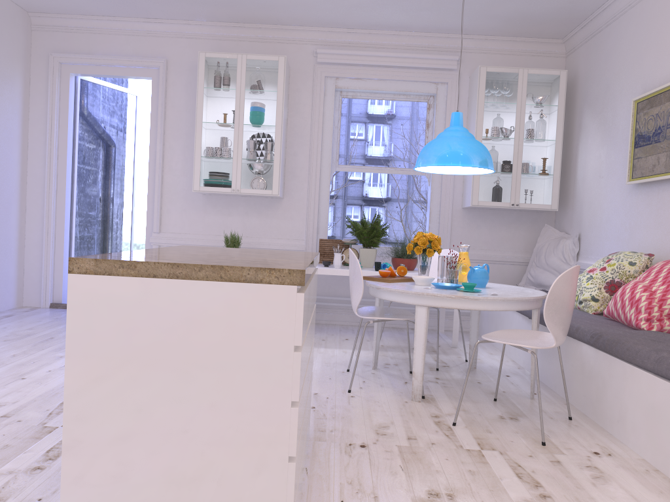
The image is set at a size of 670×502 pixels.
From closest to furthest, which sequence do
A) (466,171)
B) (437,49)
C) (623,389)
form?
(623,389)
(466,171)
(437,49)

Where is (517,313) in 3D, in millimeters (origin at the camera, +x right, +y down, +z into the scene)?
(1419, 487, 4519)

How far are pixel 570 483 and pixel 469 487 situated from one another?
0.43 m

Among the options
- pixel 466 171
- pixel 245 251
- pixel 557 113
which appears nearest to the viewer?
pixel 245 251

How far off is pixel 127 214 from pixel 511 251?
4348mm

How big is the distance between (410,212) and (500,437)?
6.58 metres

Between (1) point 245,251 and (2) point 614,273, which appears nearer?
(1) point 245,251

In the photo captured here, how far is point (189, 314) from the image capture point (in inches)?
63.0

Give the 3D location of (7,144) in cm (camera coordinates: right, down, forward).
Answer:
(-310, -101, 549)

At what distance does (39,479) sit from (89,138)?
4895 millimetres

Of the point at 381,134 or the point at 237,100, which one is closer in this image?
the point at 237,100

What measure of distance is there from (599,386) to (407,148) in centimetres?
346

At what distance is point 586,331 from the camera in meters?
3.24

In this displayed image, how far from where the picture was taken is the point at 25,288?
5.90 meters

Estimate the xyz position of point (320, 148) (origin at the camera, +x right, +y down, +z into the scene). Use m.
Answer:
(-0.14, -1.03, 5.83)

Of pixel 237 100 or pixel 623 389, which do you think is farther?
pixel 237 100

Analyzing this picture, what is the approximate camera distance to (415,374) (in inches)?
130

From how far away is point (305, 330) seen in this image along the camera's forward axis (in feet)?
5.76

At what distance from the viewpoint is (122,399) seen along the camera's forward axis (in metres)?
1.61

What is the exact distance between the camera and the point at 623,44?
4585 mm

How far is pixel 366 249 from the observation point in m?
5.27

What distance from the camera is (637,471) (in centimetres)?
245

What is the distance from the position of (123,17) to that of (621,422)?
550 cm
